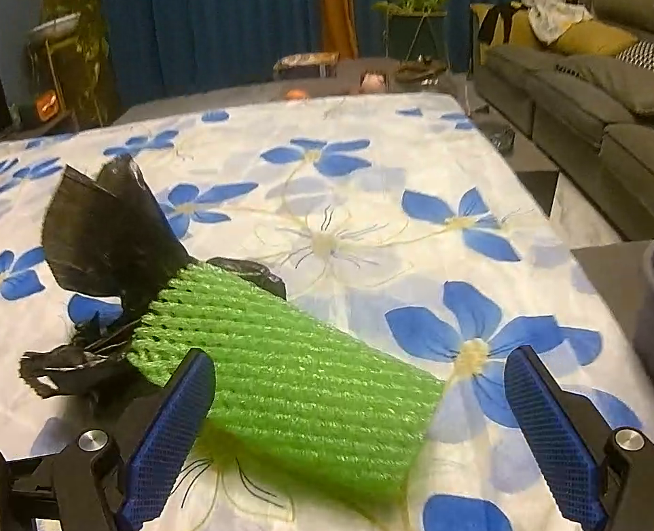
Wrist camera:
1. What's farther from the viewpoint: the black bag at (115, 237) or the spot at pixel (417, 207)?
spot at pixel (417, 207)
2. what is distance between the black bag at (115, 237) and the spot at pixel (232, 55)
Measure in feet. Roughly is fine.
11
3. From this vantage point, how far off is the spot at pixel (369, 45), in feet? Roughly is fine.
10
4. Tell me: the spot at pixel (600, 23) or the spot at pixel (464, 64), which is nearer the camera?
spot at pixel (600, 23)
